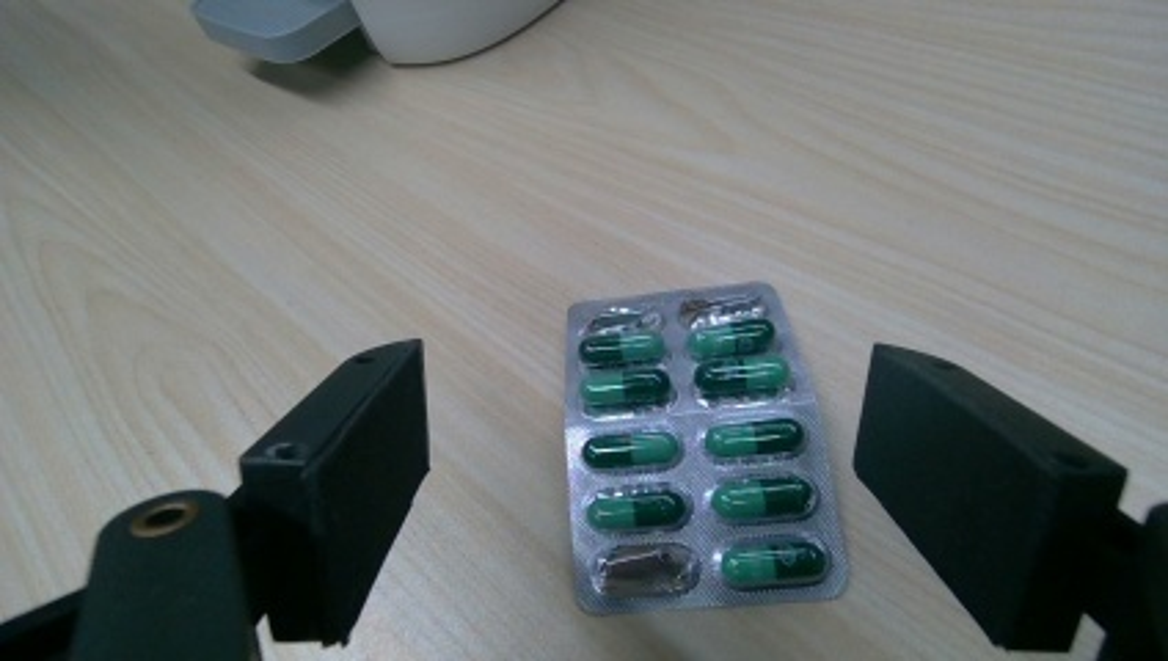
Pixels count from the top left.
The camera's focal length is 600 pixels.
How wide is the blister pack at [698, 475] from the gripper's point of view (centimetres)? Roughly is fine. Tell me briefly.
A grasp on the blister pack at [698, 475] requires a jaw opening of about 6 cm.
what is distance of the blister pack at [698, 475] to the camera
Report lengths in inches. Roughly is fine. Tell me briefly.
The blister pack at [698, 475] sits 5 in from the camera.
